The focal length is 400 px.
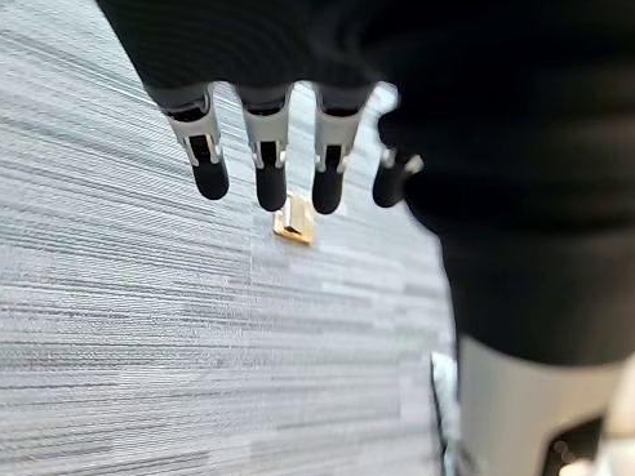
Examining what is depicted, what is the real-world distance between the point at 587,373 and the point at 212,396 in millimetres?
704

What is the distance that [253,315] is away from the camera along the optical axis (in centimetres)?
75.8

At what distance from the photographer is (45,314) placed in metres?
0.558

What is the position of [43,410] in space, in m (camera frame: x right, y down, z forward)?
(-0.360, 0.229, 0.532)

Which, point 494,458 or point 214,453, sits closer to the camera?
point 494,458

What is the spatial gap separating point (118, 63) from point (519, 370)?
78.7 centimetres

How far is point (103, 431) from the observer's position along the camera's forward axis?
1.872 feet

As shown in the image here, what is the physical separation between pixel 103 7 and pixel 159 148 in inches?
26.63

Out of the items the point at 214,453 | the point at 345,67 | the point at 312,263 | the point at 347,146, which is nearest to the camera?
the point at 345,67

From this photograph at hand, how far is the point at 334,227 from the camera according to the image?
932 millimetres

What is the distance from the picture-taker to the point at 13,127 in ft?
1.930

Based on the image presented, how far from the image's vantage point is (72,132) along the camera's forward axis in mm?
634

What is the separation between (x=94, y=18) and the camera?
686 mm

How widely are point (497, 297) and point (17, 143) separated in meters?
0.698

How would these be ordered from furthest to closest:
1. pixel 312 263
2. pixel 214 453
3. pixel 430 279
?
pixel 430 279 → pixel 312 263 → pixel 214 453

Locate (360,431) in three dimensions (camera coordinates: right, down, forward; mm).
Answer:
(97, 433, 868)

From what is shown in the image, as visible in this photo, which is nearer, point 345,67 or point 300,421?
point 345,67

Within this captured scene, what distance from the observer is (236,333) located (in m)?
0.730

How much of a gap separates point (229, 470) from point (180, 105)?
707 mm

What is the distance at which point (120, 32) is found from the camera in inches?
3.51

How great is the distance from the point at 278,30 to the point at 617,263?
0.070 meters

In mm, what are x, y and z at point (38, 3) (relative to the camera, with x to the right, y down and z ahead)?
(-407, -341, 634)
